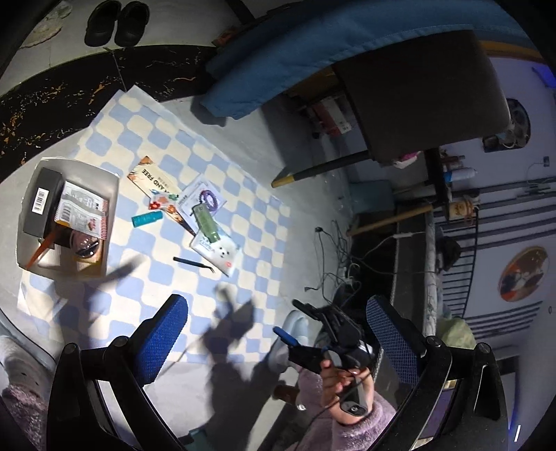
- Along the viewing direction, how far away is the point at (144,146), in centimetres? Round it.
- roughly 47 cm
- the depth at the point at (217,311), in centimetres? Round it.
- roughly 61 cm
- From this vantage point, how far off is the point at (378,88), in centimetres? Round it.
- roughly 48 cm
- So how far away from us is the point at (381,134) in this picture, in centimetres? Round it.
- roughly 56 cm
- Can you tell me whether the point at (275,123) or the point at (394,227) is closer to the camera?
- the point at (275,123)
- How far off is the point at (399,178) from whoever took this picture, in centimetres? Round it.
- roughly 136 cm
